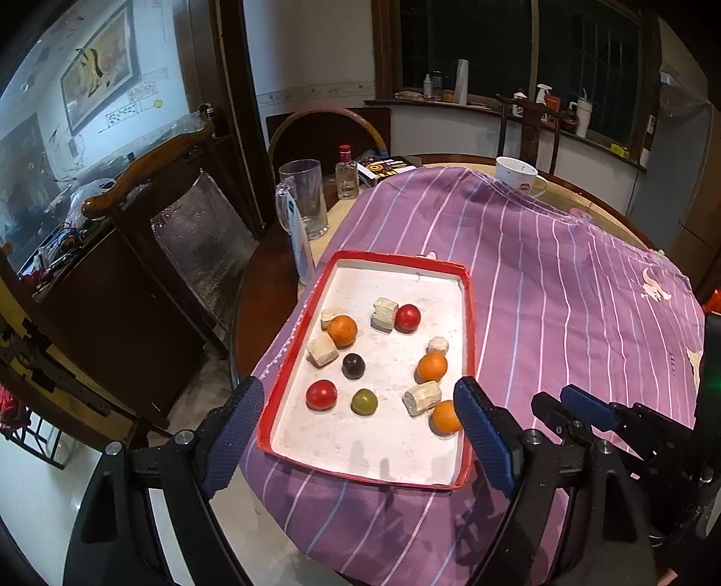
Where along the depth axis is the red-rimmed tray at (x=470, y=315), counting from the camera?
About 33.0 centimetres.
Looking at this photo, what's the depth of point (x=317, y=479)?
About 25.3 centimetres.
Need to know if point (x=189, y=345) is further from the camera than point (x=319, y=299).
Yes.
